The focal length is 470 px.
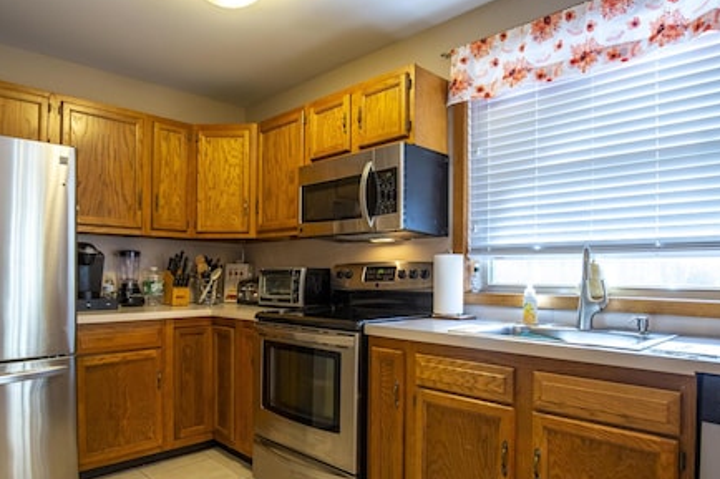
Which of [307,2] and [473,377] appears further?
[307,2]

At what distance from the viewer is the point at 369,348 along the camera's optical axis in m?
2.09

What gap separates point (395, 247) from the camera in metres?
2.84

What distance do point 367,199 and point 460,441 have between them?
1215 mm

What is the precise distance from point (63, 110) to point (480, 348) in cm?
267

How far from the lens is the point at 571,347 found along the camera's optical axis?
5.11 feet

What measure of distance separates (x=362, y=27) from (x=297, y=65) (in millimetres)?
636

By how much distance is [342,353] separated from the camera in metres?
2.11

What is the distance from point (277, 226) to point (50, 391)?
162 centimetres

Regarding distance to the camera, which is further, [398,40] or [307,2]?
[398,40]

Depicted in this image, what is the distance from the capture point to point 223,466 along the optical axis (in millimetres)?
2666

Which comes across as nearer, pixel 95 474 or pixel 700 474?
pixel 700 474

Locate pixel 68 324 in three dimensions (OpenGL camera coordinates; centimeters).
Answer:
(-142, -41, -216)

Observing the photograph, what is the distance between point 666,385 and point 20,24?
3.37 m

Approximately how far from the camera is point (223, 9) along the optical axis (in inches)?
98.6

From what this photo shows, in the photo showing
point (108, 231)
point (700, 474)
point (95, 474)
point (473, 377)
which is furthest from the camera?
point (108, 231)

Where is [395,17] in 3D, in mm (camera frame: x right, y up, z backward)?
(173, 1170, -2652)

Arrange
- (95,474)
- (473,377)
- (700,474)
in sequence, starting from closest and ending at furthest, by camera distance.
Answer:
1. (700,474)
2. (473,377)
3. (95,474)

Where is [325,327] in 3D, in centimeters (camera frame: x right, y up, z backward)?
(-17, -42, -220)

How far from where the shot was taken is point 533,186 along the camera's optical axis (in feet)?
7.83

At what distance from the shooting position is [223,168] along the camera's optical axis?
3.33 meters

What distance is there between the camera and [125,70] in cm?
320

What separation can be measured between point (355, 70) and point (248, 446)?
95.5 inches
